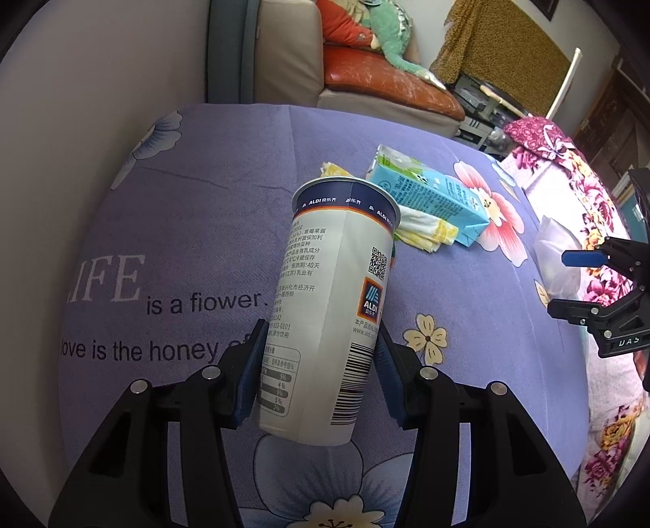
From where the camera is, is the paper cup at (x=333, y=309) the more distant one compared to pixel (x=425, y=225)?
Nope.
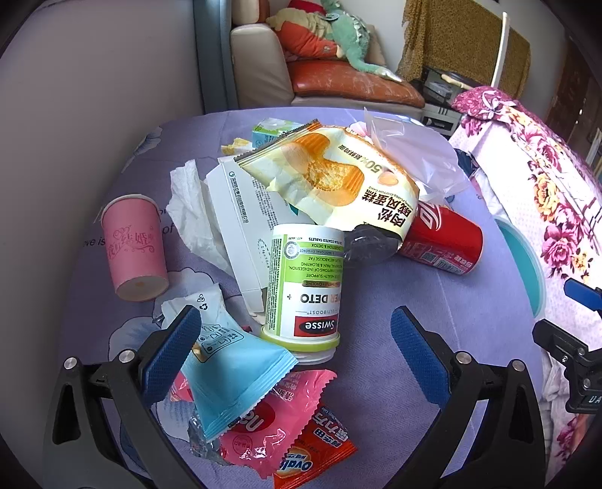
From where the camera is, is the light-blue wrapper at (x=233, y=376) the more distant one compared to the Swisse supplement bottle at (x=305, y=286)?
Nope.
